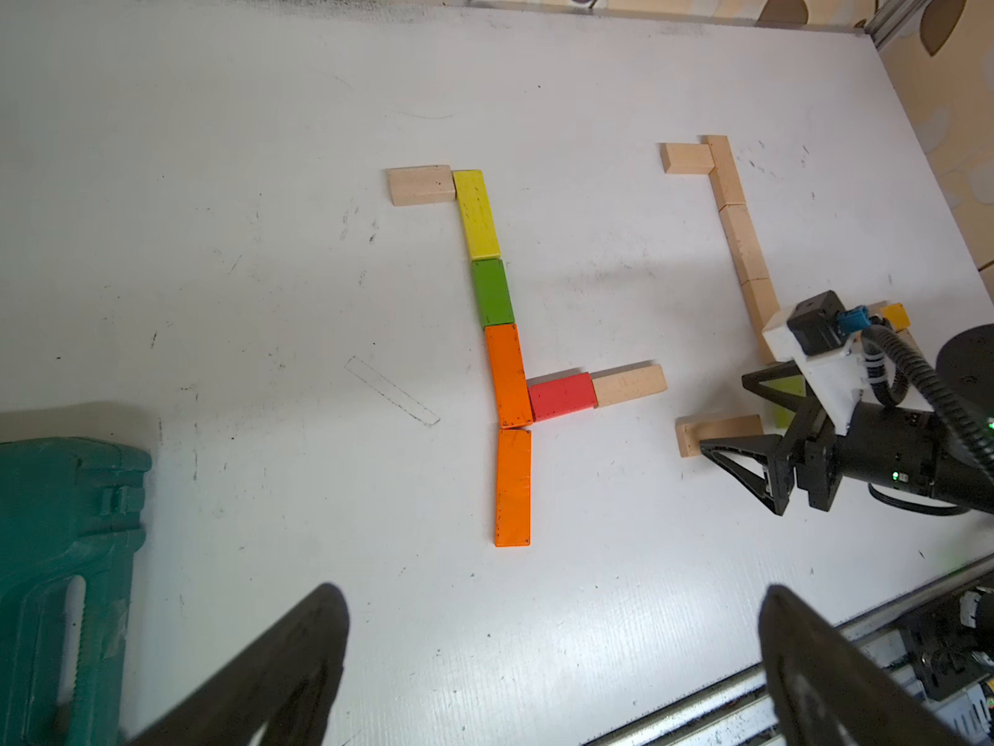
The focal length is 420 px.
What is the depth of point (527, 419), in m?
0.361
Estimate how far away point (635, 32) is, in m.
0.531
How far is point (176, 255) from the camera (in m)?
0.342
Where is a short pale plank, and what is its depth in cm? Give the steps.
Location: (420, 185)
Endpoints: (388, 188), (454, 182)
Size in pixels = √((454 − 388)² + (188 − 182)²) = 66 px
Real size ≈ 6.1 cm
Depth = focal length × real size ÷ size in pixels = 420 × 6.1 ÷ 66 = 38.8 cm
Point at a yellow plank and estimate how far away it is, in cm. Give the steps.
Location: (477, 212)
Endpoints: (466, 170), (486, 259)
Size in pixels = √((486 − 466)² + (259 − 170)²) = 91 px
Real size ≈ 9.0 cm
Depth = focal length × real size ÷ size in pixels = 420 × 9.0 ÷ 91 = 41.5 cm
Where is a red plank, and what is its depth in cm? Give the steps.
Location: (561, 394)
Endpoints: (531, 404), (594, 388)
Size in pixels = √((594 − 531)² + (404 − 388)²) = 65 px
Real size ≈ 6.0 cm
Depth = focal length × real size ÷ size in pixels = 420 × 6.0 ÷ 65 = 38.8 cm
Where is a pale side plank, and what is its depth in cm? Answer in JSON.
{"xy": [628, 385], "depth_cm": 39.4}
